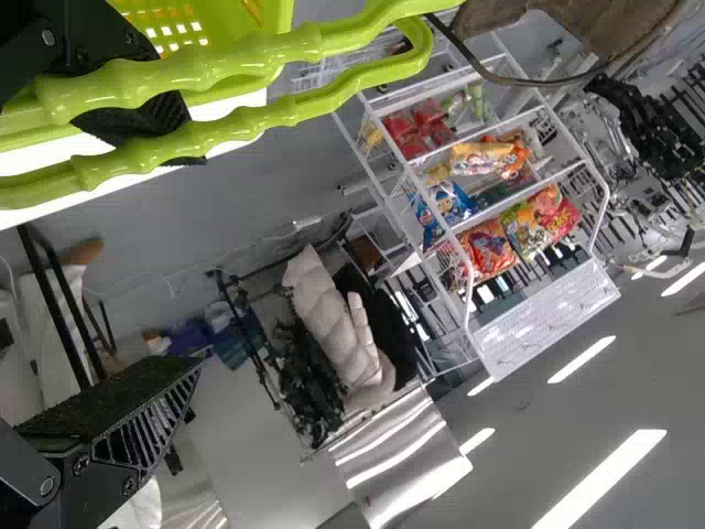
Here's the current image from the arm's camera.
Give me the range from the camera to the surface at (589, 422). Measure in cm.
around 416.1 cm
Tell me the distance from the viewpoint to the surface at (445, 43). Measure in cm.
around 200.1 cm
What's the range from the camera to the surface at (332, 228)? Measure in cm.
around 381.0 cm
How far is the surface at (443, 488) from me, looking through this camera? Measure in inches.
around 145.1 in
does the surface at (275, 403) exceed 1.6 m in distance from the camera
yes
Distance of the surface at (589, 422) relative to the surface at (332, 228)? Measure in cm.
around 311.9 cm
